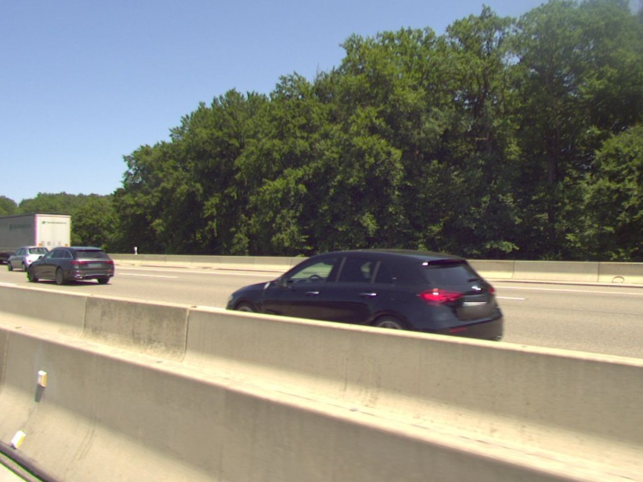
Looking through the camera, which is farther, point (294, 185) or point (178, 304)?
point (294, 185)

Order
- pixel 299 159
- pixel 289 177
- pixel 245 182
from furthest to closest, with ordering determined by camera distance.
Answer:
1. pixel 245 182
2. pixel 299 159
3. pixel 289 177

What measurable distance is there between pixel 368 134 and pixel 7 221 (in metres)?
31.3

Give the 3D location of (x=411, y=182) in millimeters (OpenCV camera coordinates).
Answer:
(8749, -5447, 55466)

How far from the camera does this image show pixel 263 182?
6625 cm

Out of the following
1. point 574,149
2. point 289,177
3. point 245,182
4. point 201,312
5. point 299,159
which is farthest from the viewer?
point 245,182

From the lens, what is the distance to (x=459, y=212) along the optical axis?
53252mm

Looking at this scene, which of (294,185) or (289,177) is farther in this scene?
(289,177)

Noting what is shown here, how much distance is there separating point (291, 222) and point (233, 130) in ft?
69.7

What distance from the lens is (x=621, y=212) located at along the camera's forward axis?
37558mm

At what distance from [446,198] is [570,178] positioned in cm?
1773

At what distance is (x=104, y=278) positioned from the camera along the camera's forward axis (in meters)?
20.6

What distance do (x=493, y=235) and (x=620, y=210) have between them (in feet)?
51.4

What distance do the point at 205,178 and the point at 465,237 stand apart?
39.0m

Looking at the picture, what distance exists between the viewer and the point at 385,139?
2133 inches

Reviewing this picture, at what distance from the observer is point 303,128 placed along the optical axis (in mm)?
64568

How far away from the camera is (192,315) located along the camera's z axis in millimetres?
13011

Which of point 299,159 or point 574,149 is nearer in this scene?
point 574,149

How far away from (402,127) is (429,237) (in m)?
10.5

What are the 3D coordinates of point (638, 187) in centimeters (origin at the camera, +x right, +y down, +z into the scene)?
(2050, -334, 3638)

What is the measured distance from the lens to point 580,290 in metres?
19.0

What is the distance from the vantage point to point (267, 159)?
61.1m

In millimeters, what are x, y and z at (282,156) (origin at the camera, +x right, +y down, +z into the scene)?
(-4058, -8593, 60578)
